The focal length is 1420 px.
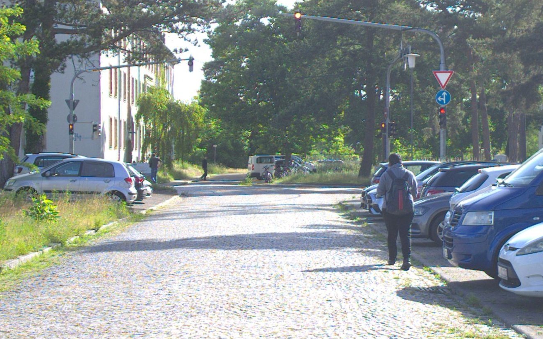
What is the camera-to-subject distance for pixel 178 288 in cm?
1663

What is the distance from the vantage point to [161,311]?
46.5ft

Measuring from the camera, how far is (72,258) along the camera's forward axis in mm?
22355

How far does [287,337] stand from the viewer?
12.1 meters

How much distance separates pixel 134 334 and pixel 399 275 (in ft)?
25.4

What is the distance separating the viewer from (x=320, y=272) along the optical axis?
19099 mm

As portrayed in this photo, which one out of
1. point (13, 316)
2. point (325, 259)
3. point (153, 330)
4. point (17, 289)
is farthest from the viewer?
point (325, 259)

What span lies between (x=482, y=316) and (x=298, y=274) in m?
4.19

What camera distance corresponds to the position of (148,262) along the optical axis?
2061 cm

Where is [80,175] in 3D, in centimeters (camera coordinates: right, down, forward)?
(-542, 16, 4025)

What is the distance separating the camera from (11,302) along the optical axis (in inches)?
614

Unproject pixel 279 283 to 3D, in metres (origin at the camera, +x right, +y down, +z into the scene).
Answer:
(0.10, 1.40, 17.55)

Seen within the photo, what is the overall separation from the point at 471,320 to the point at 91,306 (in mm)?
3892

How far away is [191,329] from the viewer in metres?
12.7

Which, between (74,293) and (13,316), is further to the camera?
(74,293)

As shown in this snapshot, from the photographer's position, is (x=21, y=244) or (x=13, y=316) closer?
(x=13, y=316)

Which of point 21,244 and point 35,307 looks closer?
point 35,307

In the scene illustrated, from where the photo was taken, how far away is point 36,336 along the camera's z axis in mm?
12335

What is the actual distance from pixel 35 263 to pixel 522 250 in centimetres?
867

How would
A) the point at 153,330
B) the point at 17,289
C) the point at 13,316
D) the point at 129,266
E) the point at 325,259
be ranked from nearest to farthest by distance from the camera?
1. the point at 153,330
2. the point at 13,316
3. the point at 17,289
4. the point at 129,266
5. the point at 325,259

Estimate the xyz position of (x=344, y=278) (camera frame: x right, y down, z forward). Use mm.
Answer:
(946, 1403, 18344)

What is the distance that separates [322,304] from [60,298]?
9.90 ft

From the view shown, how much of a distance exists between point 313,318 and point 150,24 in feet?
150
